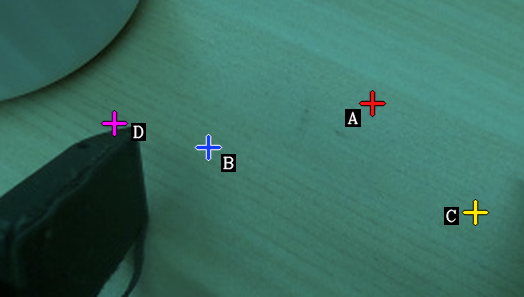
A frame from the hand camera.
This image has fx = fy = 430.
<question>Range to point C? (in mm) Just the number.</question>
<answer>95</answer>
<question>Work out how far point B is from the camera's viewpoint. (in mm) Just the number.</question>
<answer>109</answer>
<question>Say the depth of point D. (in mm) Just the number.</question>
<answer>115</answer>
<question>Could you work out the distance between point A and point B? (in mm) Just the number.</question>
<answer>43</answer>
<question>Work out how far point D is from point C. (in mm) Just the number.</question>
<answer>92</answer>
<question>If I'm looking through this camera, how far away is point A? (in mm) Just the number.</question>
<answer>108</answer>
